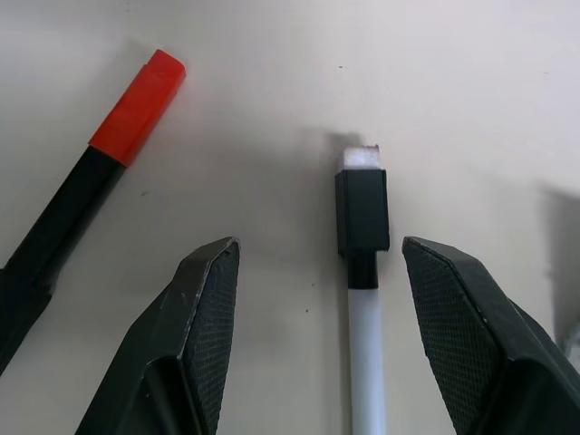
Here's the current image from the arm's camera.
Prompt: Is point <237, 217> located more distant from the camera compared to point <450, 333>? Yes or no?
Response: yes

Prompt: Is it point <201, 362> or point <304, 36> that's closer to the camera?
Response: point <201, 362>

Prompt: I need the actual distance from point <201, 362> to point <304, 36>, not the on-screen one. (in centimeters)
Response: 10.7 cm

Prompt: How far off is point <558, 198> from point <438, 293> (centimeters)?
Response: 7.9 cm

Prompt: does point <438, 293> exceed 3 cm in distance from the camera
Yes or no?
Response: yes

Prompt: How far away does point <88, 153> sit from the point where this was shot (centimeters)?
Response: 10.2 cm

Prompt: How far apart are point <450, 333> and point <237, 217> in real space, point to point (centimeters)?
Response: 6.6 cm

